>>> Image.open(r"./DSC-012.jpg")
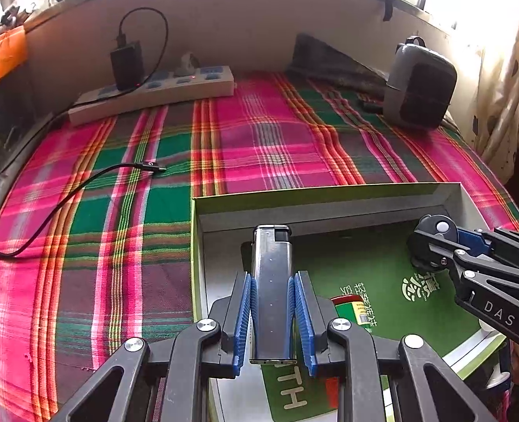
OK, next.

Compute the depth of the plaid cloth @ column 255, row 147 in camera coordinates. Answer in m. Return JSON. {"result_m": 0.232}
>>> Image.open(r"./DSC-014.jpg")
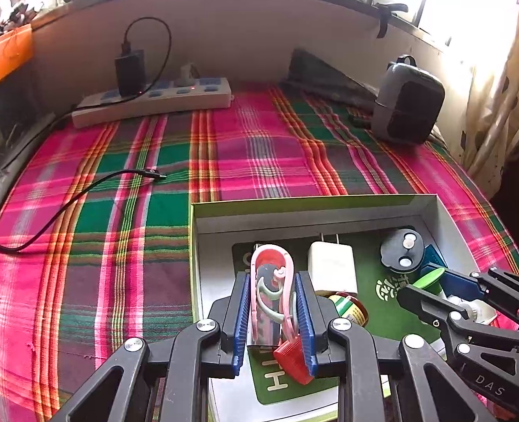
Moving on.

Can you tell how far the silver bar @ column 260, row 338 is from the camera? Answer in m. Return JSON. {"result_m": 0.104}
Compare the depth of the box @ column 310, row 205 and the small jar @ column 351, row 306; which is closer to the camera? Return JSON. {"result": "small jar"}
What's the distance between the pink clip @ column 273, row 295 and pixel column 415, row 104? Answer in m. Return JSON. {"result_m": 0.345}
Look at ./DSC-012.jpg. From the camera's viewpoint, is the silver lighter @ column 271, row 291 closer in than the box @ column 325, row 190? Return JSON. {"result": true}
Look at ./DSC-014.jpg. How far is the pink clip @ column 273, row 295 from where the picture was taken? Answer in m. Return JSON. {"result_m": 0.104}
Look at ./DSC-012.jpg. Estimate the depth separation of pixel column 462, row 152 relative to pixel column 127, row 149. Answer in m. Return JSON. {"result_m": 0.071}
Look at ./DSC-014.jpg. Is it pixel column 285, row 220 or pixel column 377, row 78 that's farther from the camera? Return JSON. {"result": "pixel column 377, row 78"}
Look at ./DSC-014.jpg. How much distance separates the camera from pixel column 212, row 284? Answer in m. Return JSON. {"result_m": 0.159}
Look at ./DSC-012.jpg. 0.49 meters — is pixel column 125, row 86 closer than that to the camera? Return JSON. {"result": true}
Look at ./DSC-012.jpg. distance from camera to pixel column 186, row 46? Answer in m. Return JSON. {"result_m": 0.324}
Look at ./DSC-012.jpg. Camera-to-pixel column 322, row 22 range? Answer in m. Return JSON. {"result_m": 0.324}
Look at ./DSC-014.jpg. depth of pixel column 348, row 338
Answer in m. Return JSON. {"result_m": 0.065}
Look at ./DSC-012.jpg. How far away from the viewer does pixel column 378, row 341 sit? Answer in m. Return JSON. {"result_m": 0.068}
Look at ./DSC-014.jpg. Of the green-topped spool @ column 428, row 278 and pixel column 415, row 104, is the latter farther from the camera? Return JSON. {"result": true}
